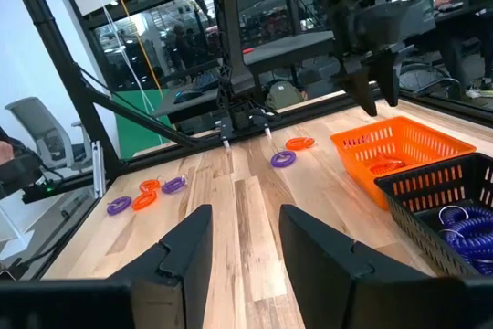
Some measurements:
Compared with the fingertips, the black basket at (466, 181) sits off to the side by 0.250 m right.
The forward distance from the fingertips along the approach axis to the black basket at (466, 181) is 0.193 m.
